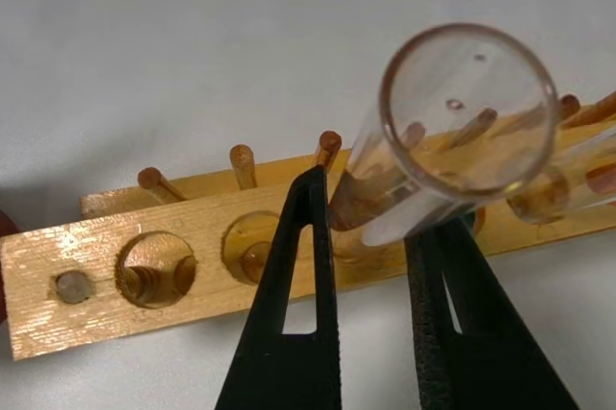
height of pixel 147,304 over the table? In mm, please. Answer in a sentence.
Relative to the table, the height of pixel 147,304 is 86 mm.
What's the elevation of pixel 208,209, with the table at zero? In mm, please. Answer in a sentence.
Measured up from the table, pixel 208,209 is at 90 mm.
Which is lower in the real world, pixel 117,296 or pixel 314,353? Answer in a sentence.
The one that's lower is pixel 117,296.
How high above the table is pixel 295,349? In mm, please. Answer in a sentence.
Pixel 295,349 is 149 mm above the table.
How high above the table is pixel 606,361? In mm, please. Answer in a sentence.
Relative to the table, the height of pixel 606,361 is 0 mm.
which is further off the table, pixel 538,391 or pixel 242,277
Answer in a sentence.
Of pixel 538,391 and pixel 242,277, pixel 538,391 is higher.
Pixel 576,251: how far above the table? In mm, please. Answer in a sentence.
Measured up from the table, pixel 576,251 is at 0 mm.
